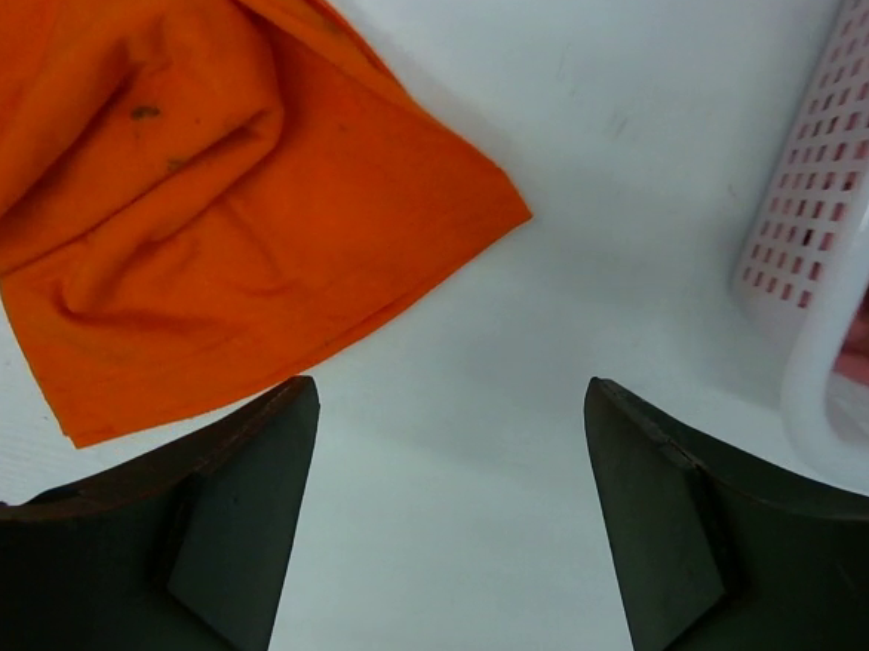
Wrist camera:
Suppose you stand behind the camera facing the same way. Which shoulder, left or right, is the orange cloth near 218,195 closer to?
left
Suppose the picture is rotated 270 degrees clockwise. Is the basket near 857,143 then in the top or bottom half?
top
